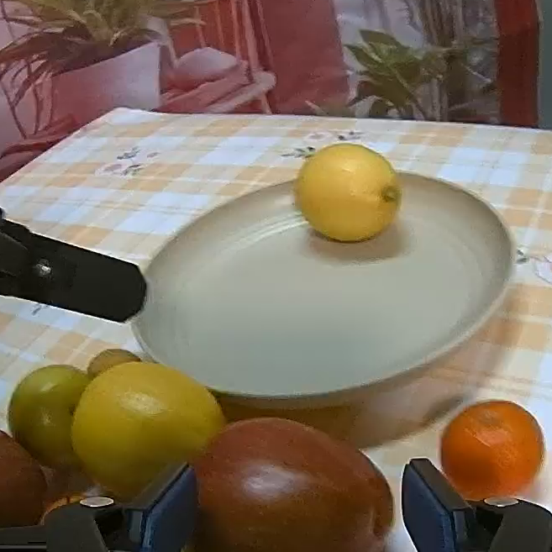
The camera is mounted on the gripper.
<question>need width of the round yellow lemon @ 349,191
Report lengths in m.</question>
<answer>0.060</answer>
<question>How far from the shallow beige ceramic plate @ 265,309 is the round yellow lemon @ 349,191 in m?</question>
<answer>0.077</answer>
